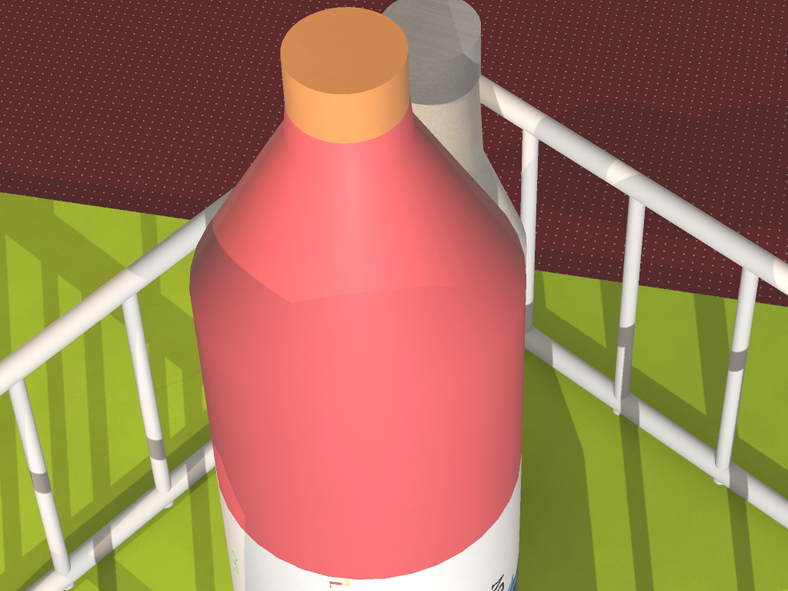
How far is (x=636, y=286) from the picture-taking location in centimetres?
77.3

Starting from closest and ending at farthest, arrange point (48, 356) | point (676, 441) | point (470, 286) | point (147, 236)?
point (470, 286)
point (48, 356)
point (676, 441)
point (147, 236)

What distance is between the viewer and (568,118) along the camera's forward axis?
6.235ft

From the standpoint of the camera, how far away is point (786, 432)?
820 millimetres

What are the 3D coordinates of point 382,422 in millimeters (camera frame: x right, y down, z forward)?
(-3, 32, 546)

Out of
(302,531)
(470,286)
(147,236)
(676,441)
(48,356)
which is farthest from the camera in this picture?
(147,236)

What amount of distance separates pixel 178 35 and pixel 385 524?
4.760 ft

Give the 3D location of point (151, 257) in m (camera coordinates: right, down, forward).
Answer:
(-0.080, -0.013, 0.716)

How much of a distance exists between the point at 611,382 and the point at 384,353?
0.997 feet

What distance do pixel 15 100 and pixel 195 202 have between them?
21.2 centimetres

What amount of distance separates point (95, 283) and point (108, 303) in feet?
0.57

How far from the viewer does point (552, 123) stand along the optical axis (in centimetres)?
75.2

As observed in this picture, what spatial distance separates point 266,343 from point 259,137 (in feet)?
4.48

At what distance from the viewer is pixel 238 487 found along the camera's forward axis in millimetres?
594

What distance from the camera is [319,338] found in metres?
0.53

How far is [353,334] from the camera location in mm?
533

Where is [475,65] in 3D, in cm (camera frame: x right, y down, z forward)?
(2.4, -6.7, 63.4)

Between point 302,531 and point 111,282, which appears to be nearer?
point 302,531

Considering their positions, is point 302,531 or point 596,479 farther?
point 596,479

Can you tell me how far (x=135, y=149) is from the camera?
1.89 m

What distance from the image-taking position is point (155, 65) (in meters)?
1.96

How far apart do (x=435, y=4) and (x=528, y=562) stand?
0.776 feet
